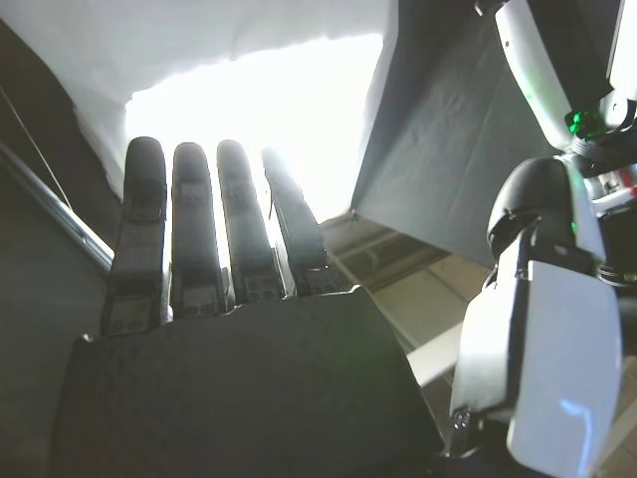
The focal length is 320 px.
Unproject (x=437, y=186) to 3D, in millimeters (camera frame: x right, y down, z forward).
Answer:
(328, -198, 890)

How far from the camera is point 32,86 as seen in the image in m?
0.395

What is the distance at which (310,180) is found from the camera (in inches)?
33.78

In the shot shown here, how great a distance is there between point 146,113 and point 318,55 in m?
0.312

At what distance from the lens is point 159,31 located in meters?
0.401

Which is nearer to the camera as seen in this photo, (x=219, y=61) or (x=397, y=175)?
(x=219, y=61)

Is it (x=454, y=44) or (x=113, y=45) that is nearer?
(x=113, y=45)

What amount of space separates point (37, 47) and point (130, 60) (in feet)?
0.348

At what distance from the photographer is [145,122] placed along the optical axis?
1.576 ft

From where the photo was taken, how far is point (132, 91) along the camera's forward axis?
1.441 feet

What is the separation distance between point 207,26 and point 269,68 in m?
0.123

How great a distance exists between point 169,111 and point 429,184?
2.261ft

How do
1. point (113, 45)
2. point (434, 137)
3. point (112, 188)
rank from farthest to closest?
point (434, 137)
point (112, 188)
point (113, 45)

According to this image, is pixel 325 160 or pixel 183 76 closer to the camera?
pixel 183 76

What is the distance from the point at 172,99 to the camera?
47.6cm

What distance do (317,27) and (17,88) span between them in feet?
1.457

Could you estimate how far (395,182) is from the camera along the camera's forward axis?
0.974 metres

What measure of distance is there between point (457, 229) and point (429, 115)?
329 millimetres

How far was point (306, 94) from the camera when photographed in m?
0.616

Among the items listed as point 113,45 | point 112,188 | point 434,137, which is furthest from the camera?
point 434,137

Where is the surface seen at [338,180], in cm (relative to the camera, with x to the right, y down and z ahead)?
(5.4, -22.6, 94.3)

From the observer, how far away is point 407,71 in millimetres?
752

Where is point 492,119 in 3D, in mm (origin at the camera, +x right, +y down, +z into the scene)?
(394, -315, 714)
